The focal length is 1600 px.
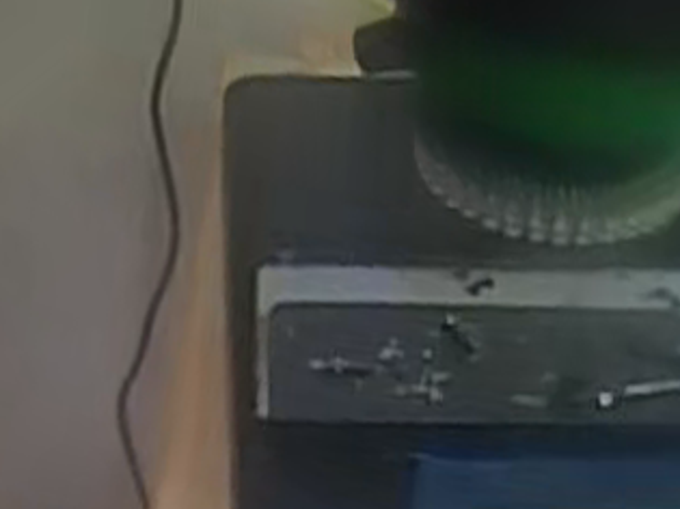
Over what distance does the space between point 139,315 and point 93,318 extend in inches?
1.04

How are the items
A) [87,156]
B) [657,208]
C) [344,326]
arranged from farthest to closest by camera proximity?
[87,156], [344,326], [657,208]

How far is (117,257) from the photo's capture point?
2.643 feet

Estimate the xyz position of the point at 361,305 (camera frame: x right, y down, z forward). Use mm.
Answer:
(7, 16, 524)

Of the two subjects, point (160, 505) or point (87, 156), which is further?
point (87, 156)

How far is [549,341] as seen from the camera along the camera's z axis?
51.1 centimetres

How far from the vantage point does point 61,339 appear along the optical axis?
83.3 cm

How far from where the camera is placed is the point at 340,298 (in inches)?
20.82

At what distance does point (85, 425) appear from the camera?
84.1cm

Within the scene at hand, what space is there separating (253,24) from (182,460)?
289mm

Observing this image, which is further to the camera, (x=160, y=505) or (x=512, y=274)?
(x=512, y=274)

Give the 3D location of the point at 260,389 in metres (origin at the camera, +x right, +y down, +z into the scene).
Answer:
(-0.024, 0.041, 0.490)

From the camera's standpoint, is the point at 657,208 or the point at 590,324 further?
the point at 590,324

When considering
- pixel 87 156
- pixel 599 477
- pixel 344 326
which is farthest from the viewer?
pixel 87 156

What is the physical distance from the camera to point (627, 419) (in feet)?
1.591

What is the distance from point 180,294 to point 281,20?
0.151 meters

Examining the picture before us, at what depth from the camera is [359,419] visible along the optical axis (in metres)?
0.473

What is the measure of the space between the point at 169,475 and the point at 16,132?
0.368 metres

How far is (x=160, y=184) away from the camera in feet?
2.577

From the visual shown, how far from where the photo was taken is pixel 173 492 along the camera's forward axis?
0.478 meters

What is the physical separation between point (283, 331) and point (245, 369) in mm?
18

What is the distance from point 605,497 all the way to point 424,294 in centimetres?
10.1

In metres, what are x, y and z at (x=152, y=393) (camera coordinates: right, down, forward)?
(-0.093, 0.069, 0.814)
